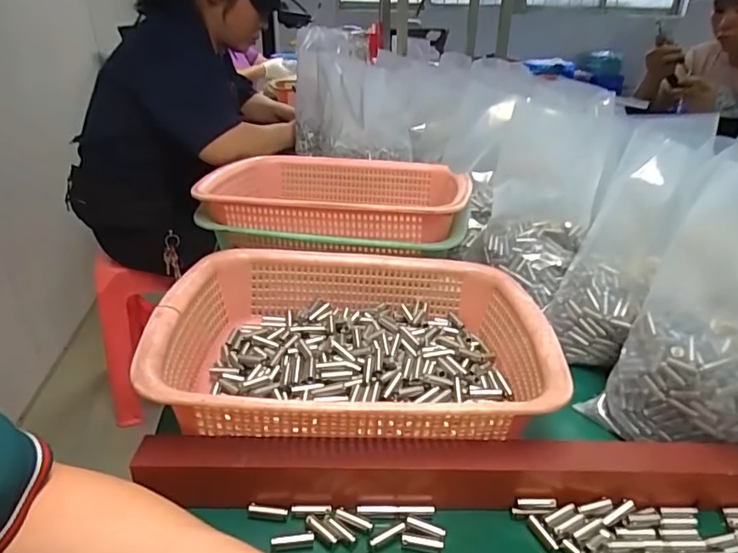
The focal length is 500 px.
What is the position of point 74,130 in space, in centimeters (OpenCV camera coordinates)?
(-66.0, -32.9, 115.7)

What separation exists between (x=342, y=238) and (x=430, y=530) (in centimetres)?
28.6

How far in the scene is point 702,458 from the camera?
1.085 ft

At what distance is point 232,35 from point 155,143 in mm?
285

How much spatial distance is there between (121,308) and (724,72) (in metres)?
1.673

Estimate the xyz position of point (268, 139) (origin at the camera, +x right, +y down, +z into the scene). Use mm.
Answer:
(-211, -291, 1079)

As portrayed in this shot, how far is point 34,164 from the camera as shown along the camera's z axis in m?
1.129

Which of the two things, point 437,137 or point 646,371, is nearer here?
point 646,371

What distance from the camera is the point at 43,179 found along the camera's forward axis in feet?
3.703

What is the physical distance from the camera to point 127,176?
3.776 feet

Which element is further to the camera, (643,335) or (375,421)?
(643,335)

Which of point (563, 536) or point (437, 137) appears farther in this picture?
point (437, 137)

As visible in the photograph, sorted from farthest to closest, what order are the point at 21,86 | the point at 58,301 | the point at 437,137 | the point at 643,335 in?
the point at 58,301
the point at 21,86
the point at 437,137
the point at 643,335

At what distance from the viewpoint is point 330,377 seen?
390 mm

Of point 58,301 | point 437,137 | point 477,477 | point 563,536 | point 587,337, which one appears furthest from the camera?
point 58,301

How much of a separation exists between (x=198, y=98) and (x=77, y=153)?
1.061ft

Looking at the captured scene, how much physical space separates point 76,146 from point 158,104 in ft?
0.798

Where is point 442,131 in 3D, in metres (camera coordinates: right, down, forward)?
(0.119, -0.234, 0.808)

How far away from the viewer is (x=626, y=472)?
1.041ft

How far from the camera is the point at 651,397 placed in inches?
14.07

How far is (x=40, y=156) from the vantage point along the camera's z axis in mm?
1129

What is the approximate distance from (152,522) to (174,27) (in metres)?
1.048

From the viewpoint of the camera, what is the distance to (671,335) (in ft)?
1.153
